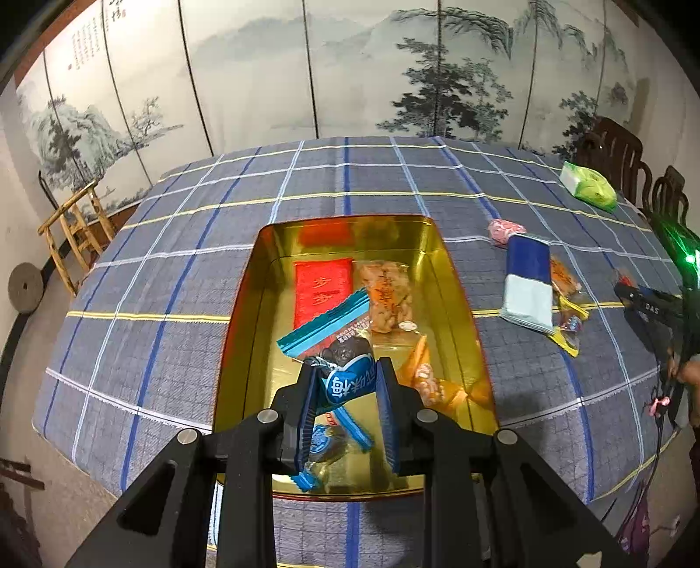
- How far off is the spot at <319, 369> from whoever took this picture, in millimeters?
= 106
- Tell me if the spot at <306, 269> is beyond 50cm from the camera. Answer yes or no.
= no
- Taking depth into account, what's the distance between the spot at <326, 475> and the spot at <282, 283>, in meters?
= 0.188
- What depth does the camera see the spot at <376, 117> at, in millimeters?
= 915
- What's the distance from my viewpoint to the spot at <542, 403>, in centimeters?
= 17.4
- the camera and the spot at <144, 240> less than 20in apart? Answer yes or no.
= yes
